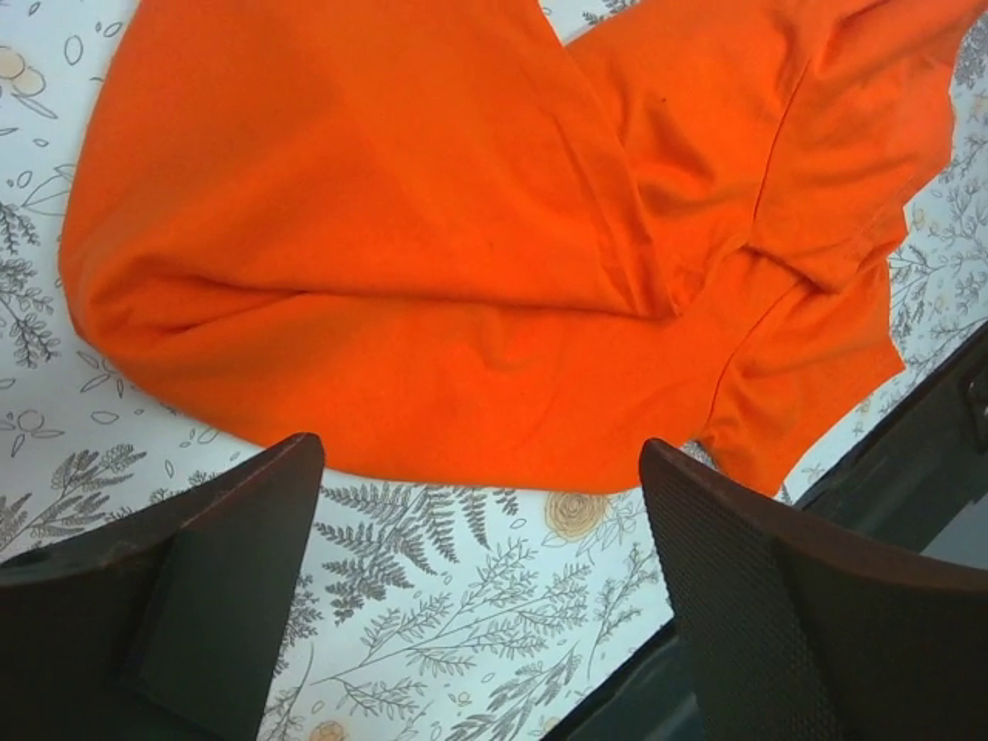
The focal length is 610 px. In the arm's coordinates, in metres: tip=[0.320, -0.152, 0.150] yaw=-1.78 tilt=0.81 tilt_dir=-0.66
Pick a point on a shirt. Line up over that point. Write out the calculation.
Shirt: pixel (463, 232)
Going straight down, the gripper lands at: (361, 374)
Error right in the picture ≈ 0.040 m
Error up in the picture ≈ 0.060 m
Picture right, in the arm's axes = (cos(yaw), sin(yaw)) = (cos(-1.78), sin(-1.78)) = (-0.208, -0.978)
Picture up, in the arm's axes = (-sin(yaw), cos(yaw)) = (0.978, -0.208)
Move = error right * picture right + error up * picture up = 0.040 * (-0.208, -0.978) + 0.060 * (0.978, -0.208) = (0.050, -0.052) m
Target = tip + move = (0.320, -0.152) + (0.050, -0.052) = (0.370, -0.204) m
Length of the move = sqrt(0.050^2 + (-0.052)^2) = 0.072 m
Lined up to begin with (within 0.02 m)? 0.072 >= 0.02, so no
